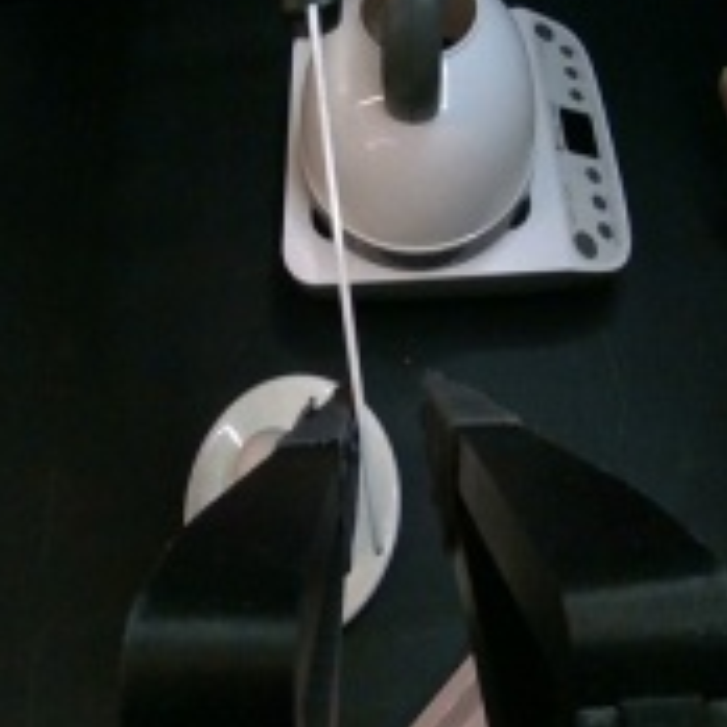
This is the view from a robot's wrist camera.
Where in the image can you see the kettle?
(432, 73)

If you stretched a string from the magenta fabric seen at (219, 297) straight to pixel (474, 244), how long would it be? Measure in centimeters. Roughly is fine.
not visible

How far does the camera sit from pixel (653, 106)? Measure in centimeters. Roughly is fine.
43

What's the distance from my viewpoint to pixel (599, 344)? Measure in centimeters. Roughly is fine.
35

